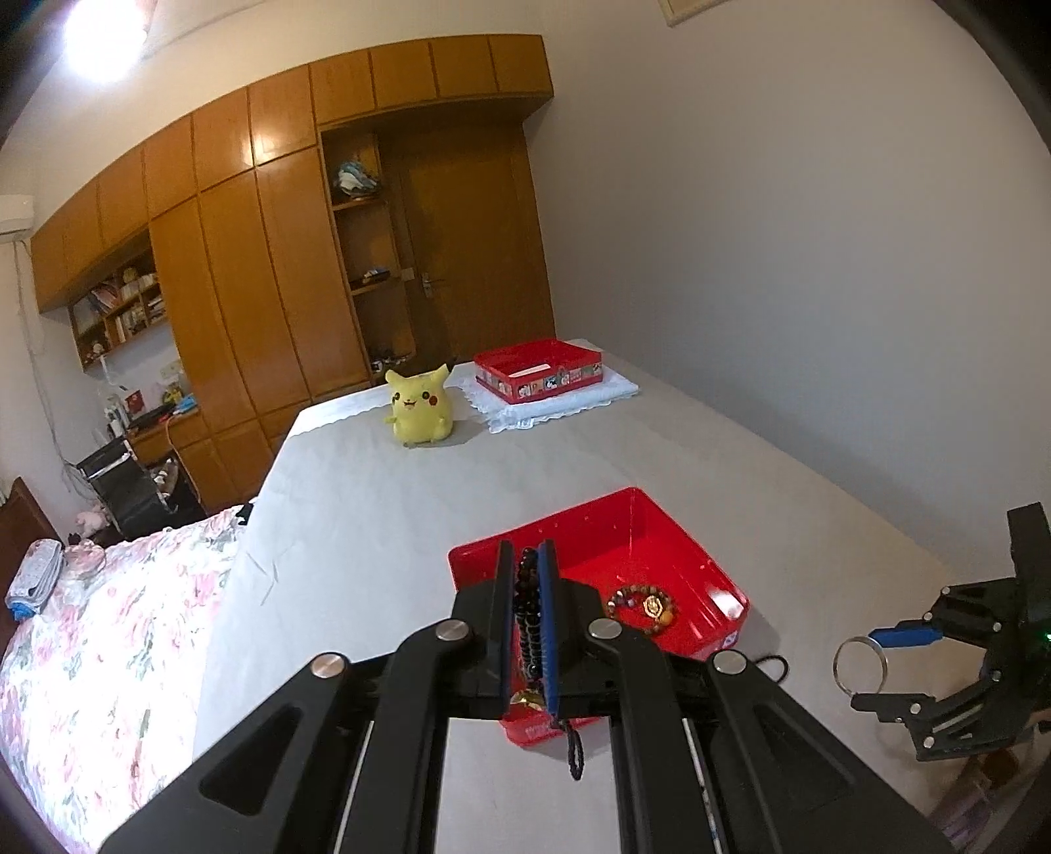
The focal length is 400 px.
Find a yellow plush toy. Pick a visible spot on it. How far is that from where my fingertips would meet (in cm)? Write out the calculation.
Where the fingertips would meet: at (524, 552), depth ≈ 13.1 cm
Yellow plush toy: at (421, 407), depth ≈ 76.1 cm
Forward = object depth - fingertip depth = 76.1 - 13.1 = 63.0 cm
Right of the fingertips ≈ -20.1 cm
Down from the fingertips ≈ -11.2 cm
Distance = √(forward² + right² + down²) = √(63.0² + (-20.1)² + (-11.2)²) = 67.1 cm
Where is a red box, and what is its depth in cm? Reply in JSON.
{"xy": [545, 375], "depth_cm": 87.0}
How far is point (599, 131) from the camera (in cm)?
149.2
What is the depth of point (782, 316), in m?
1.020
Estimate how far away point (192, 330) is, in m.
1.614
